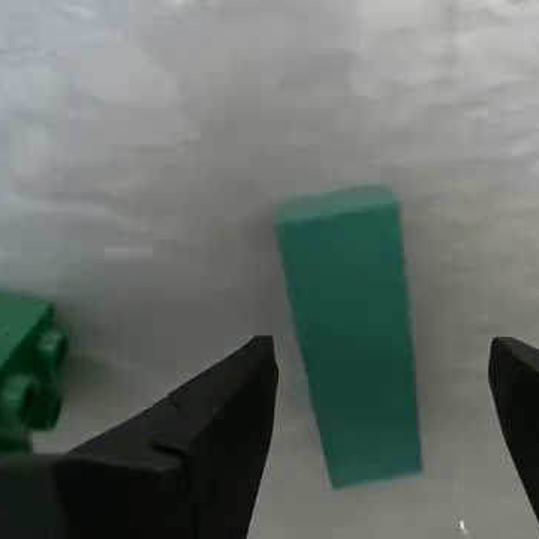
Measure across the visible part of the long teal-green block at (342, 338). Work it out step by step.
Real size ≈ 2.6 cm
Endpoints: (300, 346), (410, 326)
Size in the image = √((410 - 300)² + (346 - 326)²) = 112 px
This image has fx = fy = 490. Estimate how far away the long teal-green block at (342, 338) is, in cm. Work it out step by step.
Depth = focal length × real size / size in the image = 490 × 2.6 / 112 = 11.4 cm
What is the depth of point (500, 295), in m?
0.135
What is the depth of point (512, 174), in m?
0.120
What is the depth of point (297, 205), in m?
0.110
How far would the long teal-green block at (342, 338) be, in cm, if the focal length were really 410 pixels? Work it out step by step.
Depth = focal length × real size / size in the image = 410 × 2.6 / 112 = 9.5 cm
